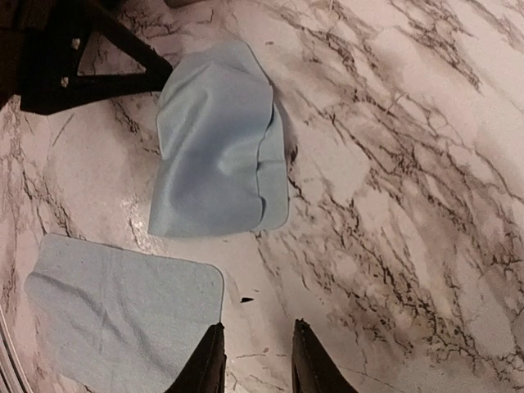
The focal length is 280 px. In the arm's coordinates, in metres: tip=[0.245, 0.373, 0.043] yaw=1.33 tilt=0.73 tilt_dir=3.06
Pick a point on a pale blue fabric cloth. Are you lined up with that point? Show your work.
Pale blue fabric cloth: at (221, 184)
Where the gripper would land if lowered vertically: (267, 321)
Offset right in the image ≈ -0.021 m
Offset up in the image ≈ 0.066 m
Image right, in the arm's axes = (cos(yaw), sin(yaw)) = (cos(1.33), sin(1.33)) = (0.238, 0.971)
Image up, in the arm's axes = (-sin(yaw), cos(yaw)) = (-0.971, 0.238)
Move = offset right * image right + offset up * image up = -0.021 * (0.238, 0.971) + 0.066 * (-0.971, 0.238) = (-0.069, -0.005) m
New position = tip + move = (0.245, 0.373) + (-0.069, -0.005) = (0.176, 0.368) m
Length of the move = sqrt((-0.069)^2 + (-0.005)^2) = 0.069 m
Lined up (within 0.02 m)? 0.069 >= 0.02, so no
